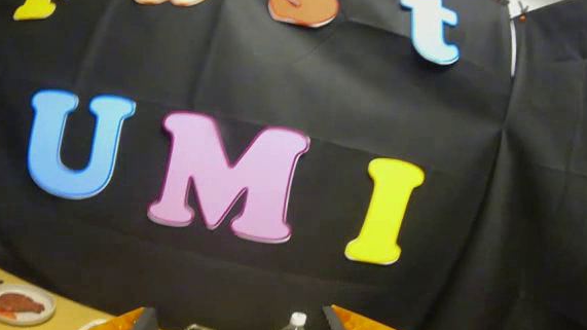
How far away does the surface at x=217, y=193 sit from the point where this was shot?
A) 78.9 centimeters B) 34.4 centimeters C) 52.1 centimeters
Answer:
A)
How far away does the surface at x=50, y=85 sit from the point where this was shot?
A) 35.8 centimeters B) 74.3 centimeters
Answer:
B)
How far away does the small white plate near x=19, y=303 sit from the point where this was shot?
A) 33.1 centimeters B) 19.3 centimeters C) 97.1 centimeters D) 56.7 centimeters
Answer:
D)
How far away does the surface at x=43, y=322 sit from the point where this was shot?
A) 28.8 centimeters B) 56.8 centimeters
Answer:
B)
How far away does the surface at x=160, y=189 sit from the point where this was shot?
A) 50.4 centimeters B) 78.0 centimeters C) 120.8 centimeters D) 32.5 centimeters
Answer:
B)
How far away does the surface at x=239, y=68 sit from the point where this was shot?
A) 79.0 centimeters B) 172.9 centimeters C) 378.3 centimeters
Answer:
A)
